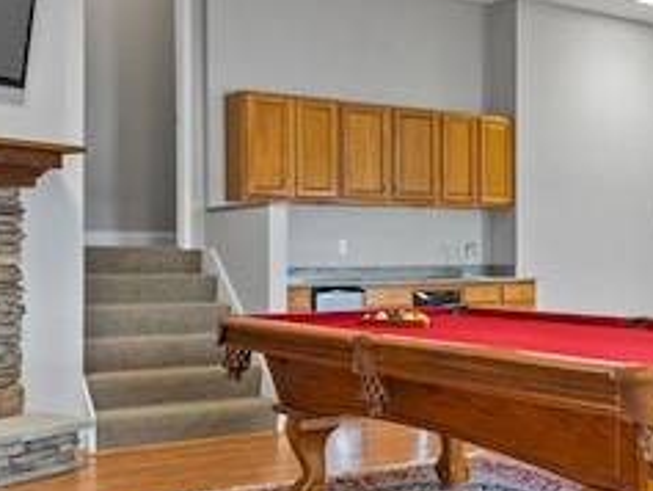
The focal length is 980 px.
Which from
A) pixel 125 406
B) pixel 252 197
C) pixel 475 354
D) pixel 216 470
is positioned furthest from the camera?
pixel 252 197

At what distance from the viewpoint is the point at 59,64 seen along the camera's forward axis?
17.8ft

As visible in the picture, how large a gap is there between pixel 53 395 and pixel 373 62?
3560 mm

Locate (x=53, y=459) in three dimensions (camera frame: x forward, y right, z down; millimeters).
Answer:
(4827, -1261, 1003)

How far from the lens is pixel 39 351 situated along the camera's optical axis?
5.35 metres

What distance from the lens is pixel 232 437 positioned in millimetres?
5669

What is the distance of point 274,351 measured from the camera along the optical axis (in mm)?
3630

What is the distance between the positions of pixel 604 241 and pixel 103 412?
4618 millimetres

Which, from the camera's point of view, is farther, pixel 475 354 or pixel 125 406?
pixel 125 406

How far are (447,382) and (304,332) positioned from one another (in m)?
0.88

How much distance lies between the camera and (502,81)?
26.1 feet

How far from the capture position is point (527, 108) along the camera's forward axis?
7.85 m

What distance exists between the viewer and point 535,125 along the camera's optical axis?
7.90m

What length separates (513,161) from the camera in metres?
7.79

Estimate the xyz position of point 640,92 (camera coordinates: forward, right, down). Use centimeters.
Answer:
(852, 283, -138)

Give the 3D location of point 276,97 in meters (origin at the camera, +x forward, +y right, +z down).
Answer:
(6.87, -0.32, -1.02)

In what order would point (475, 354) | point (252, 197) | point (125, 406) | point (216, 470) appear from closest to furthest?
point (475, 354) < point (216, 470) < point (125, 406) < point (252, 197)

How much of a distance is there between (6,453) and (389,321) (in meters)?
2.01

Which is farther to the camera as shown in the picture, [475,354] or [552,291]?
[552,291]

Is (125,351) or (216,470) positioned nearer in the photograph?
(216,470)

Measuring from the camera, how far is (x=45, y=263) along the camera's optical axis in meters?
5.35

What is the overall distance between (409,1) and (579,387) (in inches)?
236

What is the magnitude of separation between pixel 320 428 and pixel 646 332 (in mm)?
1301
